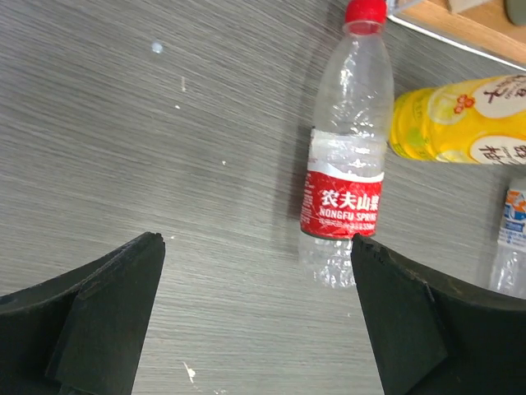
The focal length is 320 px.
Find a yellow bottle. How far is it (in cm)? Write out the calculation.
Location: (470, 121)
Opposite edges: (457, 84), (457, 161)
Size in the image = 161 - 84 = 77 px
Actual size ≈ 6.2 cm
Distance = focal length · actual size / size in the image = 320 · 6.2 / 77 = 25.8 cm
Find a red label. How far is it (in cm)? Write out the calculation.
Location: (340, 207)
Opposite edges: (303, 202), (376, 212)
Size in the image = √((376 - 303)² + (212 - 202)²) = 74 px
Actual size ≈ 5.8 cm
Distance = focal length · actual size / size in the image = 320 · 5.8 / 74 = 25.1 cm
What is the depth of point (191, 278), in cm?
26.9
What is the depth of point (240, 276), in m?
0.29
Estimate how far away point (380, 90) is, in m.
0.25
